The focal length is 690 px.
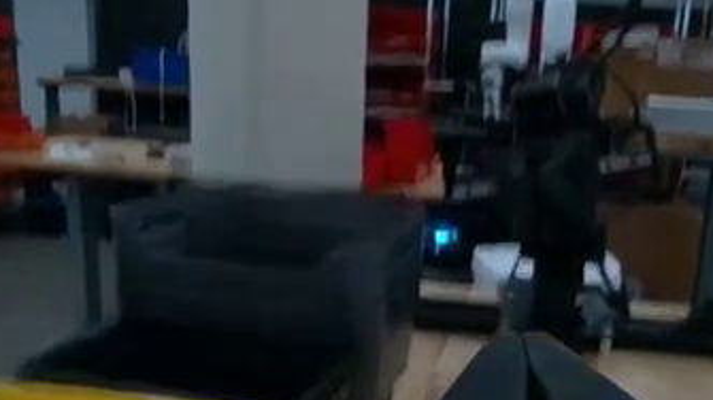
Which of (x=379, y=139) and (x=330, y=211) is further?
(x=379, y=139)

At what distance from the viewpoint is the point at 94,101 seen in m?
4.945

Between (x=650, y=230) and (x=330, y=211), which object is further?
(x=650, y=230)

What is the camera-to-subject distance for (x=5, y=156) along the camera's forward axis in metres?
3.104

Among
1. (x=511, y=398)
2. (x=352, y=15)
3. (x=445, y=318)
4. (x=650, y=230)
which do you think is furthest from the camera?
(x=650, y=230)

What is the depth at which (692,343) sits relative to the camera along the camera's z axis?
27.21 inches

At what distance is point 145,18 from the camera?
4997 millimetres

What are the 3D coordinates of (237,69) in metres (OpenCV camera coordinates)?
(-0.099, -0.111, 0.626)

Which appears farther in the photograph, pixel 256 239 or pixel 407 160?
pixel 407 160

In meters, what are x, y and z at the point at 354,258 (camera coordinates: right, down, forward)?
(0.000, 0.037, 0.431)

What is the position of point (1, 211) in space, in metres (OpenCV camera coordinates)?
(-2.286, 0.092, 4.912)

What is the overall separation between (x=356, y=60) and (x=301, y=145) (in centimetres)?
10.6

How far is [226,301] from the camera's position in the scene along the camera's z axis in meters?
0.459

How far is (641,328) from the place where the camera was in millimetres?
717

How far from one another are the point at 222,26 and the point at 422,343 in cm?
36.4

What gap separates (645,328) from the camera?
0.716 m

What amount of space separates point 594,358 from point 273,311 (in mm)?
392

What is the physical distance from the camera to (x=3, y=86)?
16.136 feet

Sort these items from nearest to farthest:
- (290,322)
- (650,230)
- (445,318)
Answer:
(290,322) < (445,318) < (650,230)

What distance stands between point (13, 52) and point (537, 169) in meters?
5.076

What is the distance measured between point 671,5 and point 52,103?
412.7 centimetres

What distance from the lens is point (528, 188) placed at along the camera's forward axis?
1.770 ft

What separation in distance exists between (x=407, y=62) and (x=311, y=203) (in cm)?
428.9
